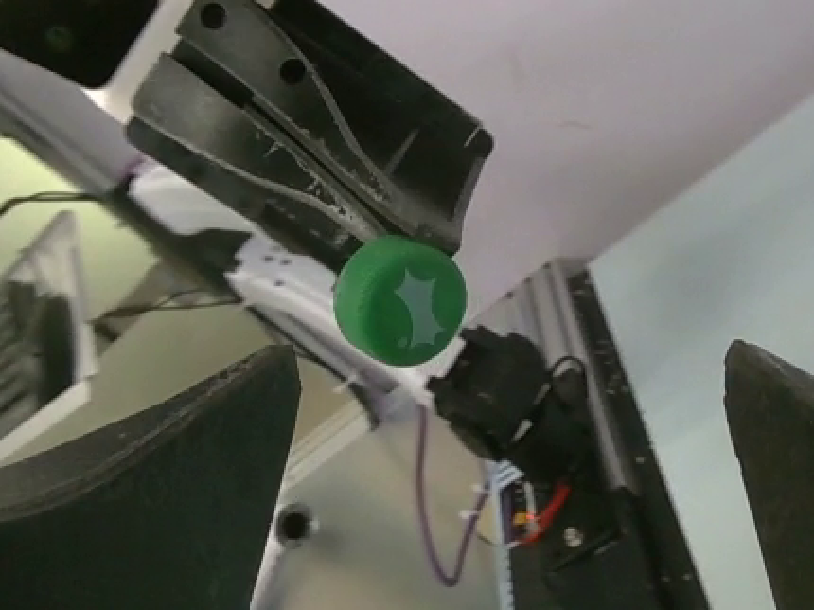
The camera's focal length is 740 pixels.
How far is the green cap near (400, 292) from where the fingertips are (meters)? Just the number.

0.034

